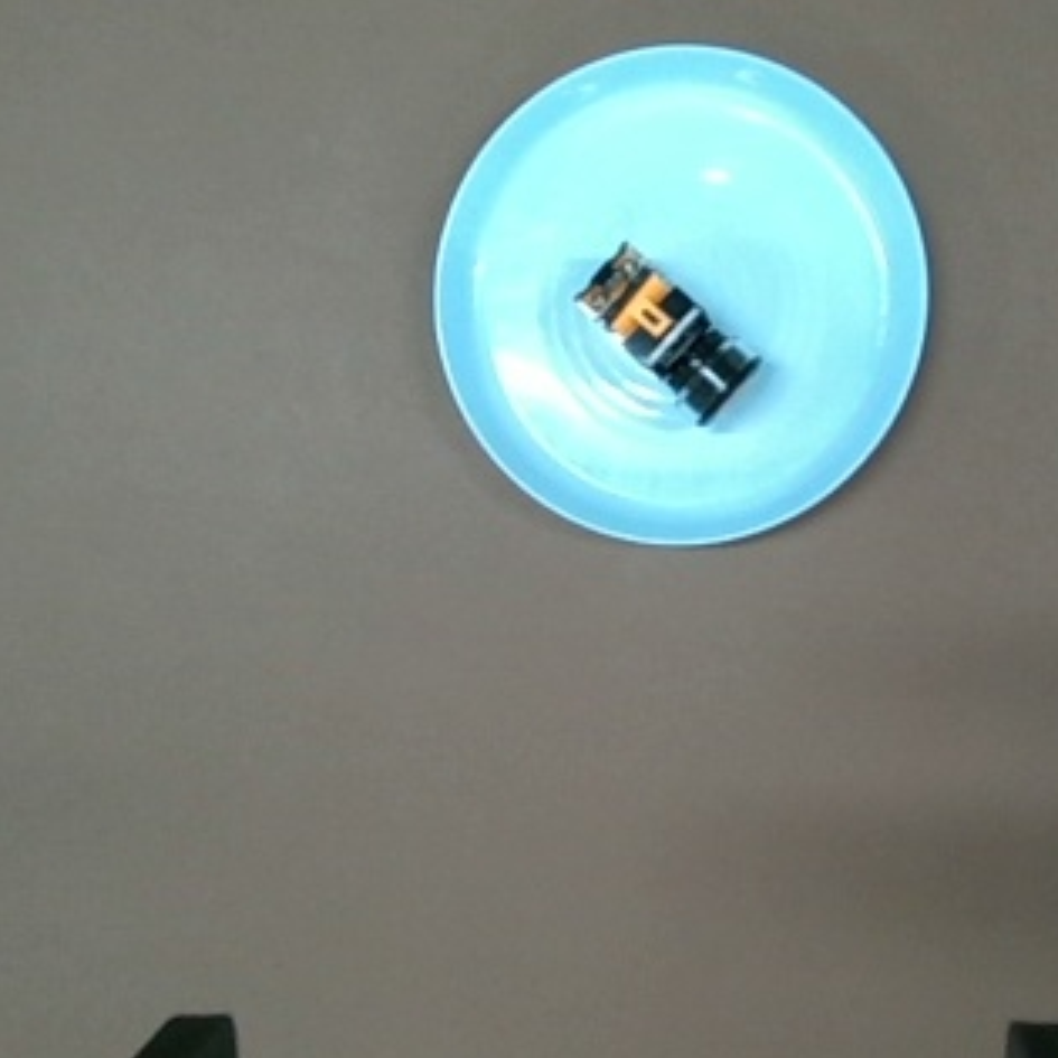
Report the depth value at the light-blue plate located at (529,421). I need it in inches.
20.0 in
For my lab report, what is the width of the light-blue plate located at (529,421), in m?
0.187 m
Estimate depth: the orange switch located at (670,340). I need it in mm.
469 mm
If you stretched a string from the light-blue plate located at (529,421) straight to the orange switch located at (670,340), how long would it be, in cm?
7.2 cm
